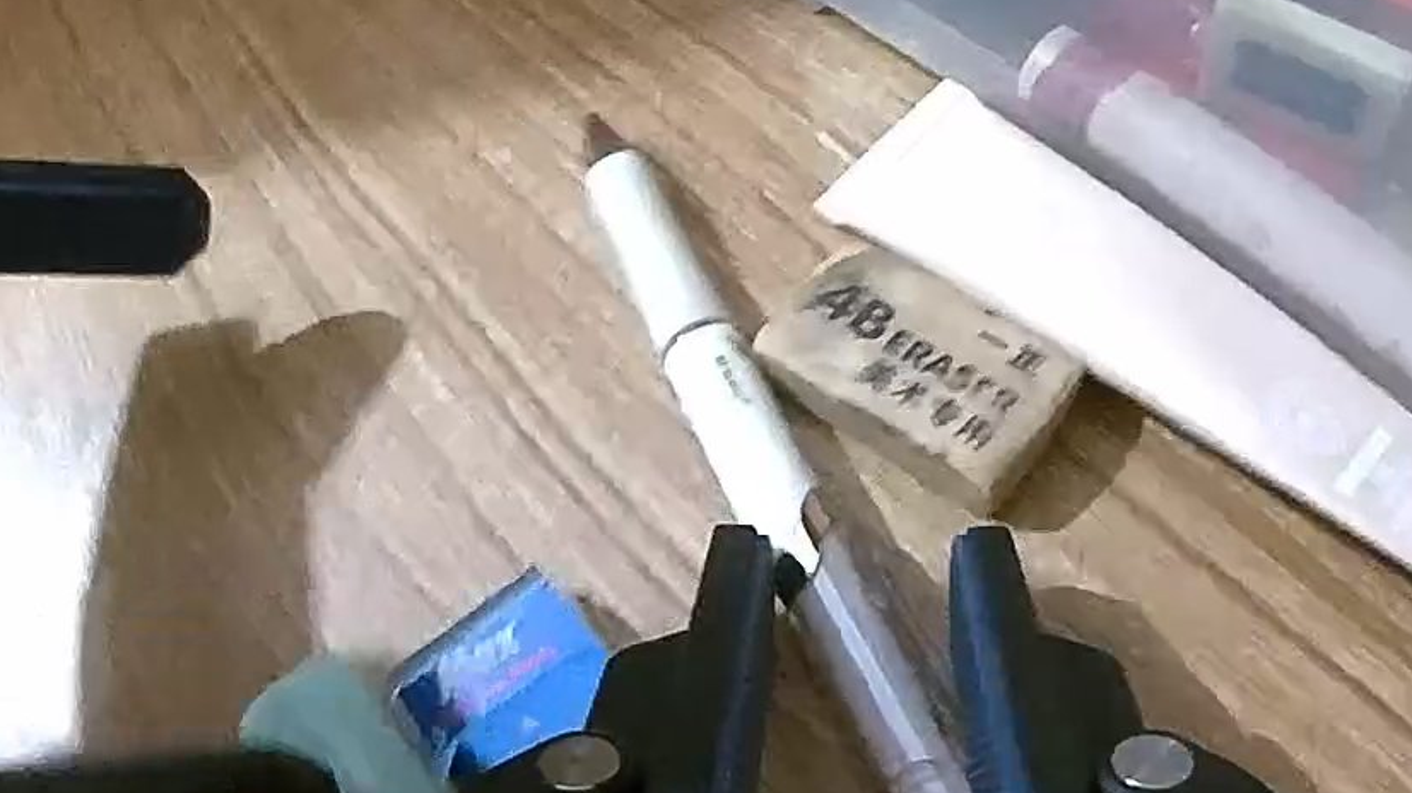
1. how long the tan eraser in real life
1.5 inches.
